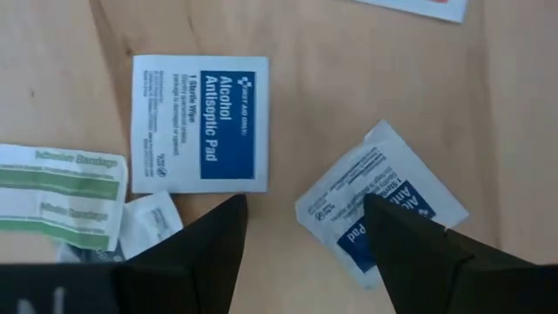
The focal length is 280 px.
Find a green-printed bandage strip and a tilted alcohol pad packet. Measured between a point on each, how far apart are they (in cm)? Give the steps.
Green-printed bandage strip: at (60, 188), depth: about 10.6 cm
Tilted alcohol pad packet: at (352, 194), depth: about 10.8 cm
Offset in the image plane: about 11.1 cm
Depth offset = 10.8 - 10.6 = 0.2 cm
Total distance = sqrt(offset in the image plane^2 + depth offset^2) = sqrt(11.1^2 + 0.2^2) = 11.1 cm
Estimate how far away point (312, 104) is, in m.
0.104
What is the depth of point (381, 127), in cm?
10.5
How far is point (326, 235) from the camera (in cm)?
11.0
